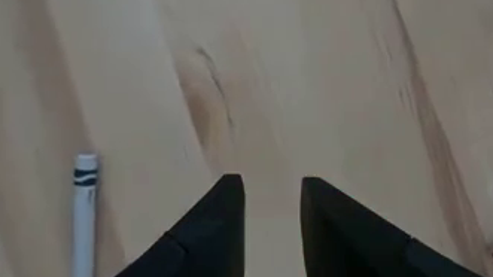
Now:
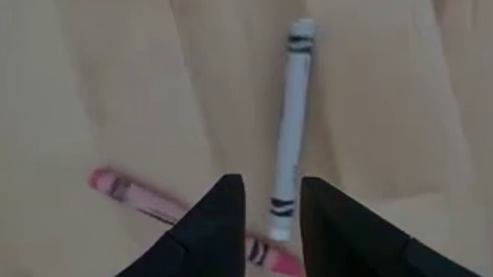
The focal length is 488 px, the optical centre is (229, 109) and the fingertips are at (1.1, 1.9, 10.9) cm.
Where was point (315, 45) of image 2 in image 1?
[99, 174]
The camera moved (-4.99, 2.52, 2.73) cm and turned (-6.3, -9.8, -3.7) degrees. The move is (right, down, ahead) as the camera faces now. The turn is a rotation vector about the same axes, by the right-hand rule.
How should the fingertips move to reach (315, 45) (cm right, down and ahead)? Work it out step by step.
Match in image 1: (99, 174)
Lens distortion: small
With the camera's turn undone = (99, 174) rotated by (6.3, 9.8, 3.7) degrees = (184, 113)
Shift in x = 184 - 315 = -131 px
Pixels from centre = 184 - 229 = -45 px
Depth = (focal length * move right - pixels from centre * move ahead) / shift = (488 * (-4.99) - (-45) * 2.73) / (-131) = (-2435.12 - (-122.85)) / (-131) = -2312.27 / (-131) = 17.7 cm
Right of the camera = (x - centre x) * depth / focal length = (315 - 229) * 17.7 / 488 = 3.1 cm
Down from the camera = (y - centre y) * depth / focal length = (45 - 109) * 17.7 / 488 = -2.3 cm
From the fingertips = (right, down, depth) - fingertips = (3.1, -2.3, 17.7) - (1.1, 1.9, 10.9) = (2.0, -4.2, 6.8) cm
Between the fingers? no
